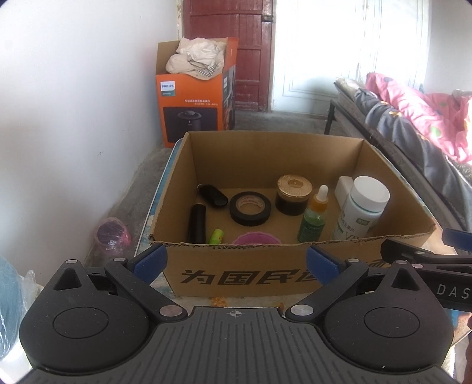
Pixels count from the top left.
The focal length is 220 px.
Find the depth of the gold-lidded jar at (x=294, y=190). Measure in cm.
32.2 centimetres
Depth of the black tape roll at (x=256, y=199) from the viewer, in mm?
348 millimetres
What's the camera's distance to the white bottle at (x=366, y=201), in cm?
21.8 centimetres
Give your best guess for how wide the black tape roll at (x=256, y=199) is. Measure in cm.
6.2 centimetres
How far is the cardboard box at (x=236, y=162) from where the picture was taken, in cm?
35.6 centimetres
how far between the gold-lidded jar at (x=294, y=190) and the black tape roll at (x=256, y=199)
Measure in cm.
6.2 centimetres
